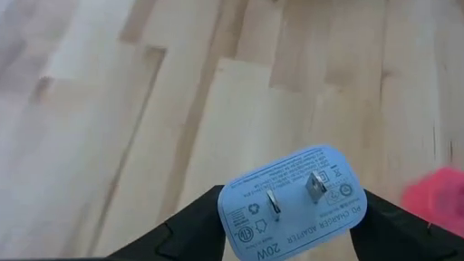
[request] How broad is the lavender charger block?
[reply] 0.025 m
[request] What's the span of the lavender charger block along its longest direction?
[reply] 0.039 m
